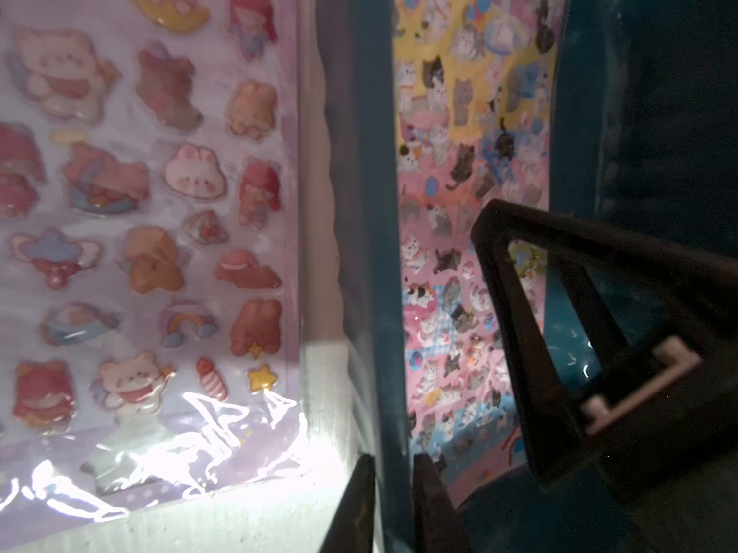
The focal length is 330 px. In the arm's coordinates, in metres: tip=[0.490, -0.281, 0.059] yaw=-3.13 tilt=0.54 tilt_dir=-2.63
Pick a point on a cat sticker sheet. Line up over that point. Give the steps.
Cat sticker sheet: at (474, 50)
Where the gripper would land: (347, 406)
Gap right in the picture ≈ 0.051 m
Gap up in the picture ≈ 0.124 m
Picture right, in the arm's axes = (cos(yaw), sin(yaw)) = (cos(-3.13), sin(-3.13)) = (-1.000, -0.012)
Picture up, in the arm's axes = (-sin(yaw), cos(yaw)) = (0.012, -1.000)
Move = gap right * picture right + gap up * picture up = 0.051 * (-1.000, -0.012) + 0.124 * (0.012, -1.000) = (-0.050, -0.125) m
Goal = tip + move = (0.490, -0.281) + (-0.050, -0.125) = (0.440, -0.406) m
Length of the move = sqrt((-0.050)^2 + (-0.125)^2) = 0.135 m
Lined up before the move (within 0.02 m)? 0.135 >= 0.02, so no
